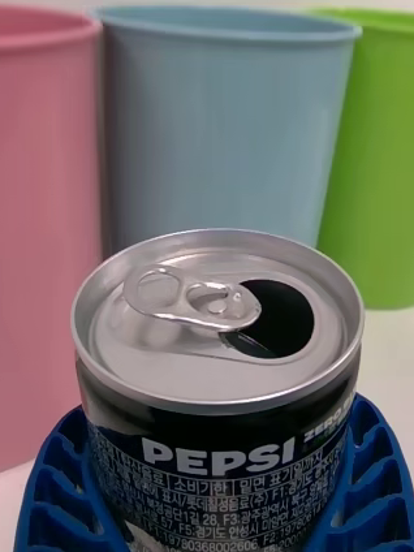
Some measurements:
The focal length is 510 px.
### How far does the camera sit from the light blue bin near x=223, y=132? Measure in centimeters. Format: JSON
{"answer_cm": 26.5}

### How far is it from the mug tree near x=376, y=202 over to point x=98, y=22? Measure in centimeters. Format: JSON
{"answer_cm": null}

